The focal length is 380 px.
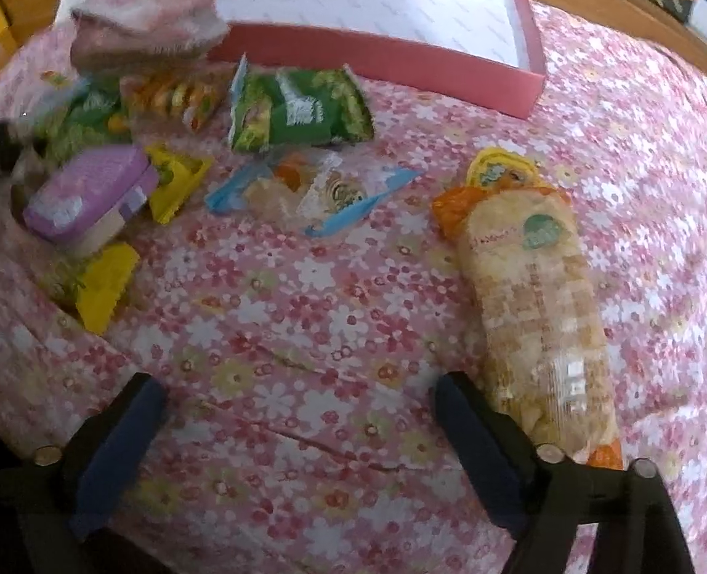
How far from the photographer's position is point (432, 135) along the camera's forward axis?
0.161 meters

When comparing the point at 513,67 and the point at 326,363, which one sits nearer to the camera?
the point at 326,363

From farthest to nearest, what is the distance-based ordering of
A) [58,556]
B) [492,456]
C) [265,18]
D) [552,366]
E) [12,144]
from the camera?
1. [265,18]
2. [12,144]
3. [552,366]
4. [492,456]
5. [58,556]

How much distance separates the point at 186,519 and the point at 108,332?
6.6 cm

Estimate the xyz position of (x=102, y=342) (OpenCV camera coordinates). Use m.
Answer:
(-0.080, 0.019, 0.102)

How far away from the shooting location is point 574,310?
4.08 inches

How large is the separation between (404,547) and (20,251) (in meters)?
0.185

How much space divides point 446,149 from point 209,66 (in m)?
0.140

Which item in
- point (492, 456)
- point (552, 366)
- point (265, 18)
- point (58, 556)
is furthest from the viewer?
point (265, 18)

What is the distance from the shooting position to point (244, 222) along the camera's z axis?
0.434 feet

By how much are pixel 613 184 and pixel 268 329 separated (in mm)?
186

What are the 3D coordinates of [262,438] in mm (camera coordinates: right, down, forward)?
(-24, 42, 97)

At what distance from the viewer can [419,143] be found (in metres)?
0.157

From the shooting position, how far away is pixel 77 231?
0.312ft

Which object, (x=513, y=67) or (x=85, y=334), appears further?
(x=513, y=67)

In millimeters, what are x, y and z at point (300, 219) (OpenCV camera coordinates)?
(-19, -24, 133)

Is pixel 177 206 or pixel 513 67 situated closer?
pixel 177 206

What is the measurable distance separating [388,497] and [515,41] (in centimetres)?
27.4

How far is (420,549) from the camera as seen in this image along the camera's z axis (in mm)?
86

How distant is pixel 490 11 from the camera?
0.225 metres

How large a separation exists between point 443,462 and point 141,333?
10.2cm

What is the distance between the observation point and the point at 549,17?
0.753 feet

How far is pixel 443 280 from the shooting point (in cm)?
12.9
